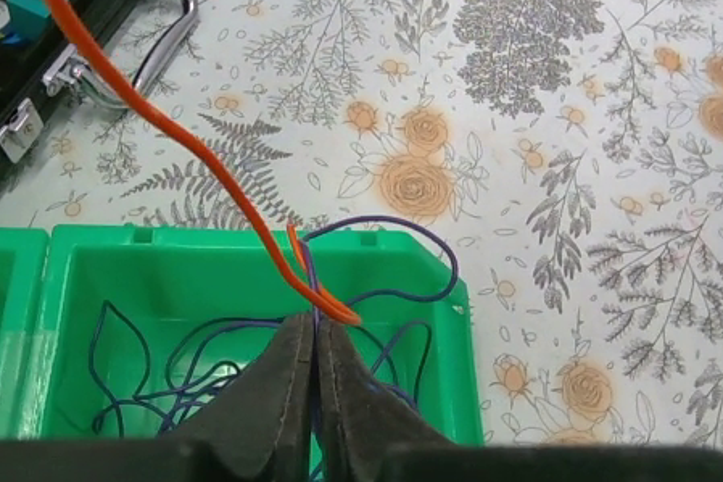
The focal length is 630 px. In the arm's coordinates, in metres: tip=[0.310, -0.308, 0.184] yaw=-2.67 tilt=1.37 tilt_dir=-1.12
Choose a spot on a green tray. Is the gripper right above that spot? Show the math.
Green tray: at (171, 278)
Going straight down, the gripper lands at: (289, 458)
Gap right in the picture ~ -0.054 m
Gap up in the picture ~ 0.062 m
Picture right, in the arm's axes = (cos(yaw), sin(yaw)) = (cos(-2.67), sin(-2.67)) = (-0.891, -0.454)
Picture up, in the arm's axes = (-sin(yaw), cos(yaw)) = (0.454, -0.891)
Move = gap right * picture right + gap up * picture up = -0.054 * (-0.891, -0.454) + 0.062 * (0.454, -0.891) = (0.076, -0.031) m
New position = tip + move = (0.310, -0.308) + (0.076, -0.031) = (0.386, -0.339) m
Length of the move = sqrt(0.076**2 + (-0.031)**2) = 0.082 m
Lined up (within 0.02 m)? 0.082 >= 0.02, so no
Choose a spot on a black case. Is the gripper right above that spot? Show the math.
Black case: at (36, 73)
Going straight down, the gripper lands at: (289, 458)
Gap right in the picture ~ -0.139 m
Gap up in the picture ~ 0.185 m
Picture right, in the arm's axes = (cos(yaw), sin(yaw)) = (cos(-2.67), sin(-2.67)) = (-0.891, -0.454)
Picture up, in the arm's axes = (-sin(yaw), cos(yaw)) = (0.454, -0.891)
Move = gap right * picture right + gap up * picture up = -0.139 * (-0.891, -0.454) + 0.185 * (0.454, -0.891) = (0.208, -0.102) m
New position = tip + move = (0.310, -0.308) + (0.208, -0.102) = (0.518, -0.410) m
Length of the move = sqrt(0.208**2 + (-0.102)**2) = 0.232 m
Lined up (within 0.02 m)? 0.232 >= 0.02, so no
